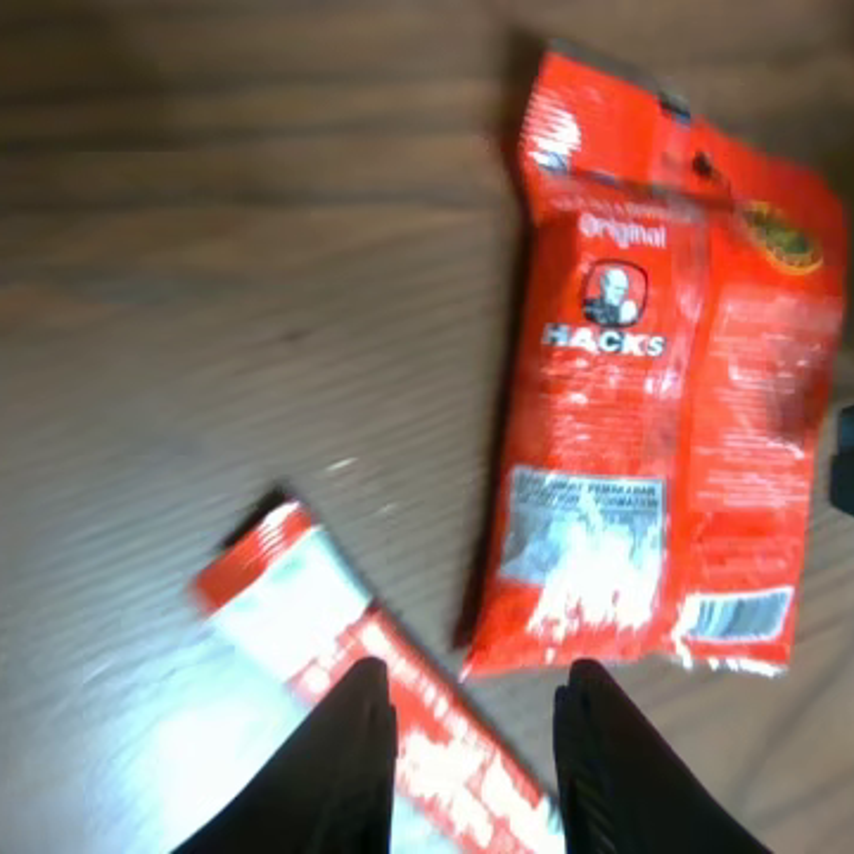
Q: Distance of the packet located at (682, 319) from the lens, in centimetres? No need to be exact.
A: ~20 cm.
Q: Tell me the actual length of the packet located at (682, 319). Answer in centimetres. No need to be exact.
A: ~15 cm.
